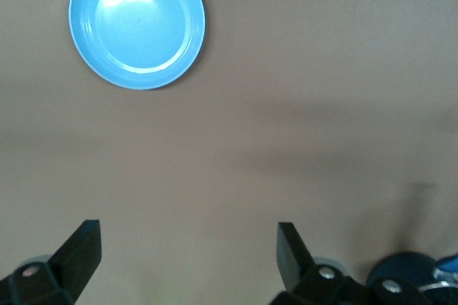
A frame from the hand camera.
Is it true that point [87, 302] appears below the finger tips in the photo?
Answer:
yes
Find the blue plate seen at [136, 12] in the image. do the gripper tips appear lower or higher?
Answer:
lower
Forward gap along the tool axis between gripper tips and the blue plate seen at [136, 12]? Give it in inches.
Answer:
12.3
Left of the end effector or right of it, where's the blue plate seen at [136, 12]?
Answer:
left
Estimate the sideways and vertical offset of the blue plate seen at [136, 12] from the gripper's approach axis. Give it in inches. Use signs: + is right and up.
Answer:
(-3.9, 7.4)
